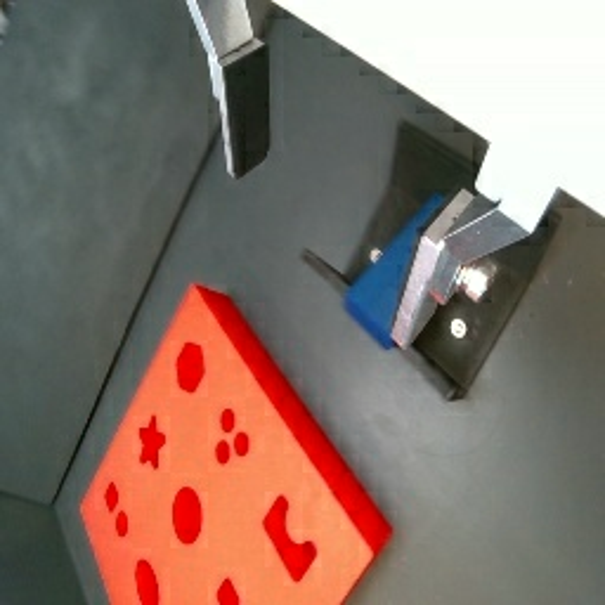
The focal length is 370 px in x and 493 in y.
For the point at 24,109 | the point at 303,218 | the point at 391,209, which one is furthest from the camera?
the point at 24,109

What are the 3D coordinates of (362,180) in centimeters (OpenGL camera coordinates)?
(6.0, 8.3, -32.8)

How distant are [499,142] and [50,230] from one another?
46.3cm

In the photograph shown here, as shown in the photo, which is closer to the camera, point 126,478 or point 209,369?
point 209,369

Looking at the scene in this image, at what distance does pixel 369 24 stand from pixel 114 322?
0.44 meters

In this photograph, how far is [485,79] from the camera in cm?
6.8

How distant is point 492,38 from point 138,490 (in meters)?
0.38

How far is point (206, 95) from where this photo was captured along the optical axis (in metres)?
0.41

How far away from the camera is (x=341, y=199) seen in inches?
13.22

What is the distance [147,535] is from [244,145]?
299mm

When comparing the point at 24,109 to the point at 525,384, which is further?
the point at 24,109

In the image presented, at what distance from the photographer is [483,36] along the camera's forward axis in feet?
0.22

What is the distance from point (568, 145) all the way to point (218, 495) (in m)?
0.30

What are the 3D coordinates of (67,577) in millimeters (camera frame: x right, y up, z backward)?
(-278, -249, -446)

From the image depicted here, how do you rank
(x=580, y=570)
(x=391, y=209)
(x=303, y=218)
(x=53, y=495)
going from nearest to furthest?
(x=580, y=570) → (x=391, y=209) → (x=303, y=218) → (x=53, y=495)

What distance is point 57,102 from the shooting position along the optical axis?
381 millimetres

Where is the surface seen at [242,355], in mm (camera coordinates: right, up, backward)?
(-45, -32, -312)

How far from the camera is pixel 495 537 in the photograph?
0.25 meters

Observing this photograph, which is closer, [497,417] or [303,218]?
[497,417]

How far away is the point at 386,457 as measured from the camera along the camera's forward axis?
29.0cm

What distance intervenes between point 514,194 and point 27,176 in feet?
1.53

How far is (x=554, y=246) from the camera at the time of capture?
25.1 cm

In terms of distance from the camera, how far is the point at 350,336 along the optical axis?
12.44 inches
